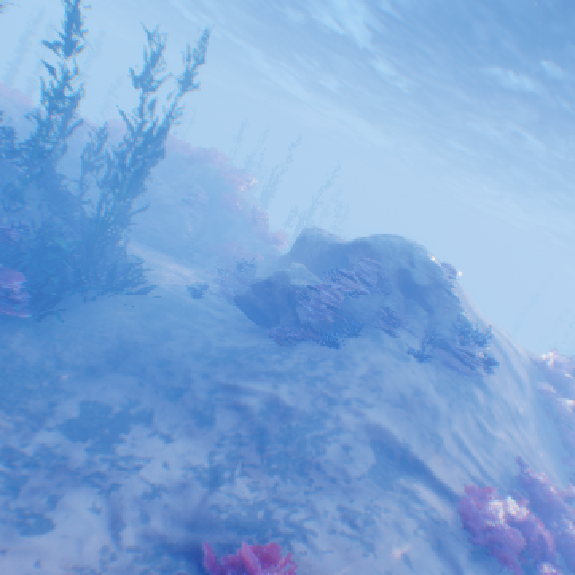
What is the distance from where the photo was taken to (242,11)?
3077 centimetres

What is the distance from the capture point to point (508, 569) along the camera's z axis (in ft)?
28.1

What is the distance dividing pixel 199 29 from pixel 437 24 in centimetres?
2755

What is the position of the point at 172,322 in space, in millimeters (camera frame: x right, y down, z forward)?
(-2940, 908, 13295)

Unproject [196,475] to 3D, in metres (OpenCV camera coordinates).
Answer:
(-1.53, 3.20, 8.75)

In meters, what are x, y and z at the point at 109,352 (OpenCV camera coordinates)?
(-3.82, 1.41, 11.14)

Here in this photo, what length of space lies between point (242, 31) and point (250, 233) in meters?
18.9

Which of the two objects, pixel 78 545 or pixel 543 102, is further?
pixel 543 102

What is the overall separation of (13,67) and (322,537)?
39.7 meters

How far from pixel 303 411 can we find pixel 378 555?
3105 mm

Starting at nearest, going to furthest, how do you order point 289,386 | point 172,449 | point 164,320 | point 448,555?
point 448,555, point 172,449, point 289,386, point 164,320

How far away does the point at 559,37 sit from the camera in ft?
52.5

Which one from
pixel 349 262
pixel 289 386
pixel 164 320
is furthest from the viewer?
pixel 349 262

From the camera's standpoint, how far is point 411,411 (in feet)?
35.6

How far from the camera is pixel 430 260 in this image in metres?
14.2

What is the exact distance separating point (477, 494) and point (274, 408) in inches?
167

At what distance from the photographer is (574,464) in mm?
14149

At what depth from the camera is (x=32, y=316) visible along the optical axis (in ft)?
37.0

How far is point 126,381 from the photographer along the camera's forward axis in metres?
10.5

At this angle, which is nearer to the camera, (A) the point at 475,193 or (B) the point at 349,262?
(B) the point at 349,262

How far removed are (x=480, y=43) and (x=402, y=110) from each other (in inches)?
617

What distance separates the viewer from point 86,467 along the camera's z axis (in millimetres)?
8425

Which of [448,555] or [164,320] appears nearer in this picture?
[448,555]
